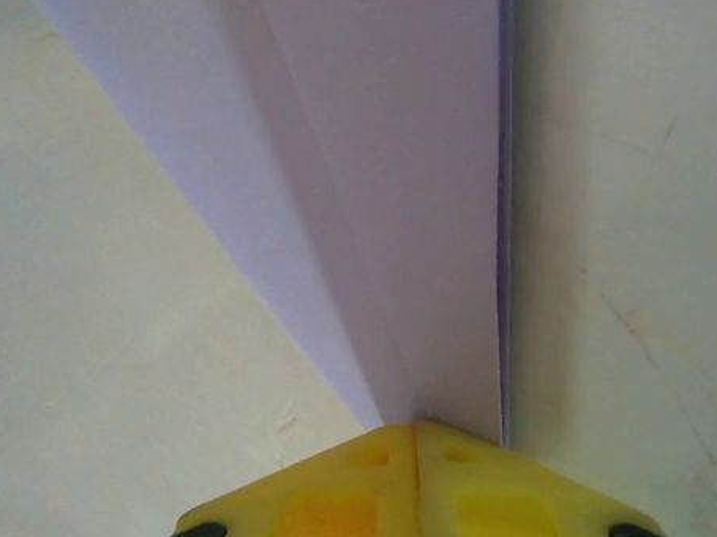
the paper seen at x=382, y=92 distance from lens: 0.077 m
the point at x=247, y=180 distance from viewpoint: 0.098 m
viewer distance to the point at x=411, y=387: 0.092 m
